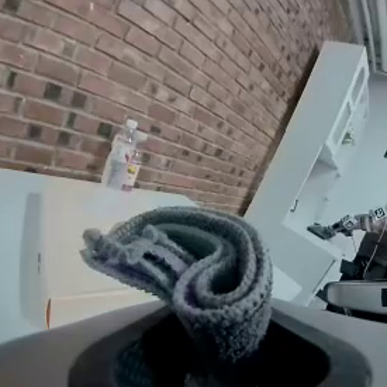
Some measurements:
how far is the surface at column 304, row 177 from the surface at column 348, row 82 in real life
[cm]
61.7 centimeters
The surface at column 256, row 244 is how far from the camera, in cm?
8.2 centimeters
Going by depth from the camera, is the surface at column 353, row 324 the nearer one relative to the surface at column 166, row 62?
yep
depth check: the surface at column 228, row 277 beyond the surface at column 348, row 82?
nope
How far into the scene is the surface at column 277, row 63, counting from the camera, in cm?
97.4 centimeters
